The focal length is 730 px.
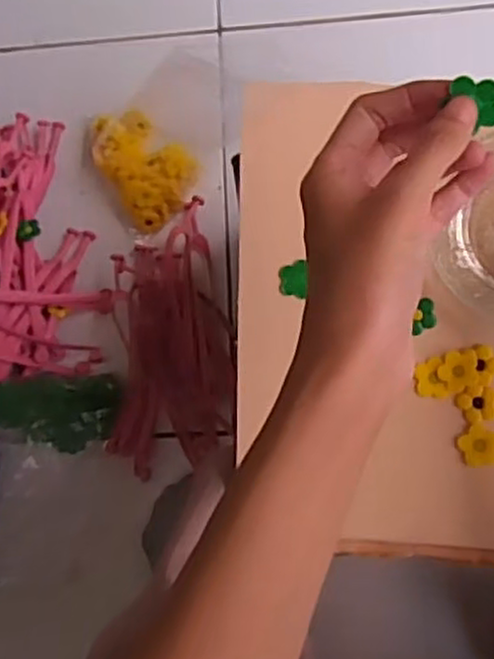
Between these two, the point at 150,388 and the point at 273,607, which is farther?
the point at 150,388

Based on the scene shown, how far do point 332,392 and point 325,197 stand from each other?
0.074 metres

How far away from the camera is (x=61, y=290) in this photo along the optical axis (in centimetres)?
70.8

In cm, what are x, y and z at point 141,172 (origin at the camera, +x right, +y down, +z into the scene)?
(-10.1, -15.2, 69.7)

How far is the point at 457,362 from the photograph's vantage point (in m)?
0.428

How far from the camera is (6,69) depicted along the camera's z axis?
71.7 cm

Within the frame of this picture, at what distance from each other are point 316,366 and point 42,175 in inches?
21.22

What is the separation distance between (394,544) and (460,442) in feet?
0.231

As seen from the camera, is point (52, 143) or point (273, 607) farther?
point (52, 143)

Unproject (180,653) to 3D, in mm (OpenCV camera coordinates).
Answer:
(-20, 103, 250)

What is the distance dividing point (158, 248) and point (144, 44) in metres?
0.207

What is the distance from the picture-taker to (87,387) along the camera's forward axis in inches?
26.65

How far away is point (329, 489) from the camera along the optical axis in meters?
0.260

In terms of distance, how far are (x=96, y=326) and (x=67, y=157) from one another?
0.169 meters

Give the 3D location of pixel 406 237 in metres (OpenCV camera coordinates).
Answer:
(0.056, -0.032, 0.249)

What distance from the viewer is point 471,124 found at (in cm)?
26.1

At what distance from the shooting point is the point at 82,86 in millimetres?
719

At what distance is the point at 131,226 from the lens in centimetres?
71.3

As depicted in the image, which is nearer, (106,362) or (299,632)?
(299,632)

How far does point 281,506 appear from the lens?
0.253 meters
